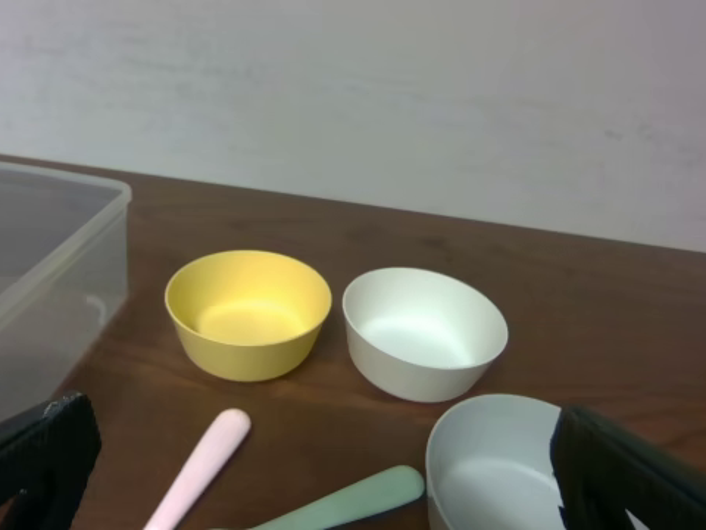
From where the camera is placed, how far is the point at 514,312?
17.67 inches

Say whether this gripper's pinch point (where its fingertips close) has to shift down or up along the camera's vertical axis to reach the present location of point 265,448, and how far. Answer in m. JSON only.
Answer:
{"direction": "down", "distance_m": 0.076}

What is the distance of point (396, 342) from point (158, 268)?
225 millimetres

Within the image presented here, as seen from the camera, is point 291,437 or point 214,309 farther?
point 214,309

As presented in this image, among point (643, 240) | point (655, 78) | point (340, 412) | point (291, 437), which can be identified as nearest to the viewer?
point (291, 437)

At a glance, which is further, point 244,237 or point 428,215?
point 428,215

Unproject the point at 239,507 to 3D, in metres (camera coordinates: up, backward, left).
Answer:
(-0.129, -0.250, 0.061)

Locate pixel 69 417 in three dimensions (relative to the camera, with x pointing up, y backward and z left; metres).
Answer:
(-0.029, -0.085, 0.053)

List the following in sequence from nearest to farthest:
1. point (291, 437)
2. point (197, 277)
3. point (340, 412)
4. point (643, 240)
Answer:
1. point (291, 437)
2. point (340, 412)
3. point (197, 277)
4. point (643, 240)

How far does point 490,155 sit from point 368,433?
1.153ft

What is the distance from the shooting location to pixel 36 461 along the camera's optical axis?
0.245ft

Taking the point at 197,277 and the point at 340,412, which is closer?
the point at 340,412

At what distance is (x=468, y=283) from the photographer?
18.93 inches

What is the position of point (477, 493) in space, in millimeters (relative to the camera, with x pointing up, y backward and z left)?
(-132, -281, -71)

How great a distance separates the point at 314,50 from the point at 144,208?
9.91 inches

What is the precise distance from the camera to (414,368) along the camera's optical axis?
306 millimetres

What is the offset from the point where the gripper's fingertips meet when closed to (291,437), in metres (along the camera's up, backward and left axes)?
(-0.072, -0.199, 0.031)

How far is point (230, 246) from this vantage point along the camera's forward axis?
478mm

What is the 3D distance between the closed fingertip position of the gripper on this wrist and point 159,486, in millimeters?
205

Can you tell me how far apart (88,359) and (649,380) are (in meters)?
0.426

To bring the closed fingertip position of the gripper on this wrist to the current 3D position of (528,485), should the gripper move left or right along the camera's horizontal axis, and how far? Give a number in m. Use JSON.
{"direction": "right", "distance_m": 0.112}

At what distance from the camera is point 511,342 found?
1.347 ft

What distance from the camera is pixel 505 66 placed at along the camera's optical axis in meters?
0.490

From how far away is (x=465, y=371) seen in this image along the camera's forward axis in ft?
1.024

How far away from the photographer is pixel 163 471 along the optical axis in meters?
0.260

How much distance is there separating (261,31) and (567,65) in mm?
311

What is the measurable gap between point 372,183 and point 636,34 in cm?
29.1
